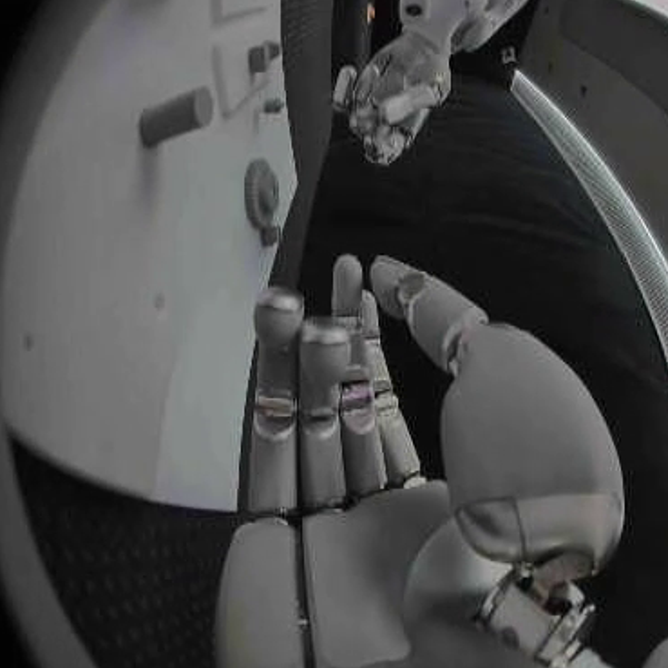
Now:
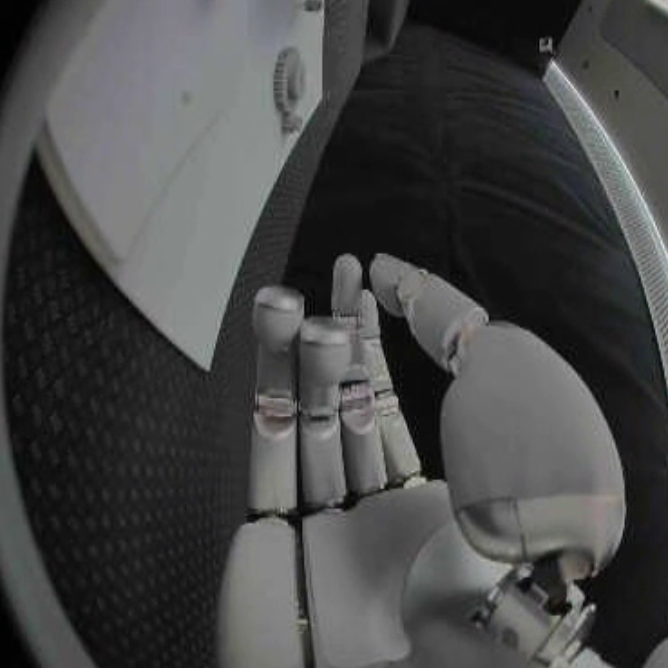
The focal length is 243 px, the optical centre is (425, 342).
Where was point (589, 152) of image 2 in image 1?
[564, 154]
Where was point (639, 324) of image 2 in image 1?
[636, 316]
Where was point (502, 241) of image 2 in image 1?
[491, 270]
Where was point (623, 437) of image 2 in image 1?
[634, 434]
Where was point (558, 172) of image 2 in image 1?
[537, 183]
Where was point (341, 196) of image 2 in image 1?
[328, 256]
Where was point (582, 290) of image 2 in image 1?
[575, 299]
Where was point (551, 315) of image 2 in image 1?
[548, 333]
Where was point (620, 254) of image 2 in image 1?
[607, 250]
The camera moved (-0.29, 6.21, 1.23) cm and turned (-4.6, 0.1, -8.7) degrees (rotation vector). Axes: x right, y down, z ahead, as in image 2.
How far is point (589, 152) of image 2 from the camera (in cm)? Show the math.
Match in image 1: (564, 154)
Lens distortion: too large to triangulate
Estimated depth: about 174.4 cm
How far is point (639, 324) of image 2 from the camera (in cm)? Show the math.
Match in image 1: (636, 316)
Lens distortion: too large to triangulate
Estimated depth: about 115.5 cm
